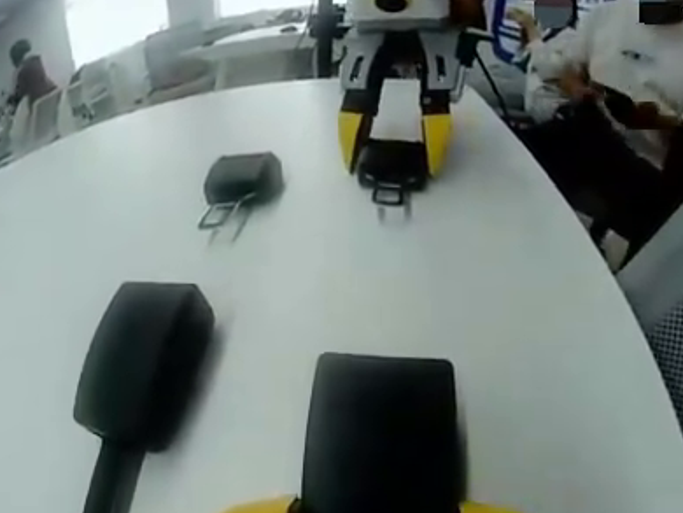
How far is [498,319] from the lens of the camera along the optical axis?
0.555 feet

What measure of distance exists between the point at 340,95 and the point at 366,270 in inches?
14.58

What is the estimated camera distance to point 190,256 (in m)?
0.220

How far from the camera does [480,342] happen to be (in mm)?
159

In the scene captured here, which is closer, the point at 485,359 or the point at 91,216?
the point at 485,359

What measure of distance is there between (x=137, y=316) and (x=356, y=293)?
10.6cm

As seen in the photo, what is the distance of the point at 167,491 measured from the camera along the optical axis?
11.0 cm

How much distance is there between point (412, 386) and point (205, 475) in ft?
0.280

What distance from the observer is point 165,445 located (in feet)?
0.412

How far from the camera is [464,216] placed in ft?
0.785

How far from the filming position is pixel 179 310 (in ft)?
0.488

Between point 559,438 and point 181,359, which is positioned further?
point 181,359

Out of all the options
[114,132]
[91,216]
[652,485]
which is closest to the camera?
[652,485]

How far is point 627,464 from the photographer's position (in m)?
0.103

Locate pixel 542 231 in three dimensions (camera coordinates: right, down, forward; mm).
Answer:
(134, -22, 227)

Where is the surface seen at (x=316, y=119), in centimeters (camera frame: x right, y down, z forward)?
(-3.0, -15.6, 40.3)

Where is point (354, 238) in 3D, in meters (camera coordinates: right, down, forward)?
(0.008, -0.010, 0.222)

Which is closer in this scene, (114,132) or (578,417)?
(578,417)

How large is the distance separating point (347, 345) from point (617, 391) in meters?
0.132

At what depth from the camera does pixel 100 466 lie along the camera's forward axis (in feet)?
0.362

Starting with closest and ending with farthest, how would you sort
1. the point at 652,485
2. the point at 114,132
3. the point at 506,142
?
the point at 652,485 → the point at 506,142 → the point at 114,132

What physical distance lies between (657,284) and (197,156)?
0.403 m

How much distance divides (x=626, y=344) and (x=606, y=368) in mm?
26
